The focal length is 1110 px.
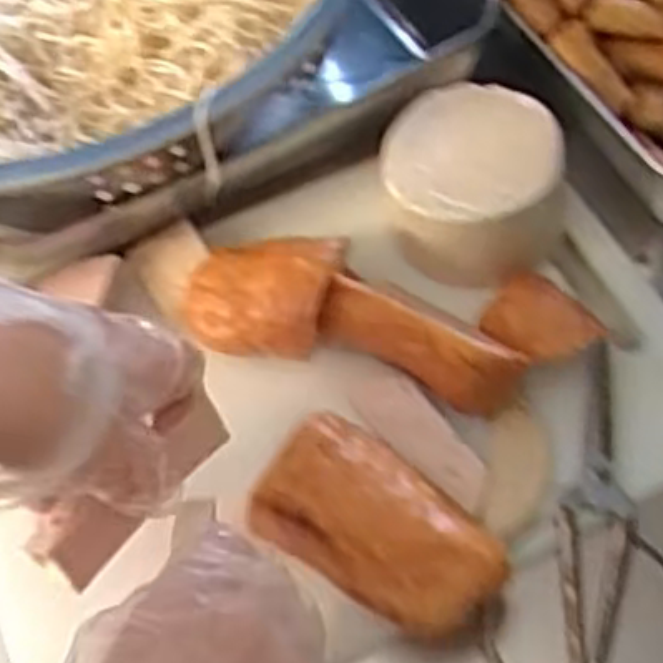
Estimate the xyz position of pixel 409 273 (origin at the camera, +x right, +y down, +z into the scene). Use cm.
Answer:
(4.2, -3.1, 58.5)

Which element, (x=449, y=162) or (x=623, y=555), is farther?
(x=449, y=162)

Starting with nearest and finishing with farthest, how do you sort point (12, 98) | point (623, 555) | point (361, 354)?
point (623, 555) → point (361, 354) → point (12, 98)

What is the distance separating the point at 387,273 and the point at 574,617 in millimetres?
206

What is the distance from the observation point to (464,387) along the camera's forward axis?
50.7cm

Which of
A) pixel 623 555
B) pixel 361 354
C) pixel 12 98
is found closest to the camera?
pixel 623 555

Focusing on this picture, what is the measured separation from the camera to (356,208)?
1.986 feet

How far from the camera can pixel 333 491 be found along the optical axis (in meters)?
0.472

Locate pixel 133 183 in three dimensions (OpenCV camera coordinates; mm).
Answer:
(-94, -71, 548)

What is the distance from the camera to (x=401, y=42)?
2.278 feet

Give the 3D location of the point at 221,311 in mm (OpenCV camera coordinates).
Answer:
(-52, -10, 547)

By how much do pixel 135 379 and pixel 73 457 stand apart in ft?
0.124

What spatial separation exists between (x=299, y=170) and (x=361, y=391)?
0.154 meters

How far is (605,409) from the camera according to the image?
20.73 inches

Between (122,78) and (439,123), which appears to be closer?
(439,123)

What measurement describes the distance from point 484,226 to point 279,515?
0.175 metres

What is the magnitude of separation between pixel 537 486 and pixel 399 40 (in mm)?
322

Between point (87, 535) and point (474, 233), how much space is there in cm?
22.8

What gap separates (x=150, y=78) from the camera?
63.2 cm

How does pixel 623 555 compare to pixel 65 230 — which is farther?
pixel 65 230

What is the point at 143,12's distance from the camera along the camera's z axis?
64.4cm

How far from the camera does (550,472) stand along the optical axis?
19.90 inches

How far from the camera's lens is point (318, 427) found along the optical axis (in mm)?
491
